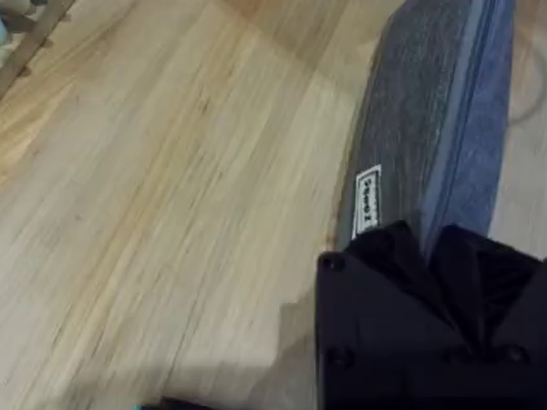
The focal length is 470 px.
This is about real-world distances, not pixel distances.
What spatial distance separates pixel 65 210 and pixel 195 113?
9.5 cm

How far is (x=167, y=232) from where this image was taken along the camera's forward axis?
271 mm

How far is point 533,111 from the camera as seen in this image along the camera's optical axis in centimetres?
31.0

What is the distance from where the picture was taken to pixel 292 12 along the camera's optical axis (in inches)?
13.23

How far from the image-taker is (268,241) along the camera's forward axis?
271 millimetres

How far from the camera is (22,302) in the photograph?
0.255 m

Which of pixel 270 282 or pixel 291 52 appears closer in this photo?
pixel 270 282

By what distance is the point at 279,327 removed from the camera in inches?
9.94

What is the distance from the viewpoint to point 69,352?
246 mm

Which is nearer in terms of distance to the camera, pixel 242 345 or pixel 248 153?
pixel 242 345

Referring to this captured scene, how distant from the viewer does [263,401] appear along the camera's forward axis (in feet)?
0.783

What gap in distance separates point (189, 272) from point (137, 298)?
0.030 meters

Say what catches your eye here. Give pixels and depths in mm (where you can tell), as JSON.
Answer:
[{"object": "rack", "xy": [23, 56], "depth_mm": 308}, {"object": "bag", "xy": [440, 129]}]

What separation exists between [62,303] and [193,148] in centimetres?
11.2

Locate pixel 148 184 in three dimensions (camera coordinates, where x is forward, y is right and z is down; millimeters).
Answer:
(282, -73, -12)

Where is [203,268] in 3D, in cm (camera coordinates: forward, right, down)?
(26.4, -3.8, 3.5)

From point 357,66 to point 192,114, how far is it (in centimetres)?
11.7
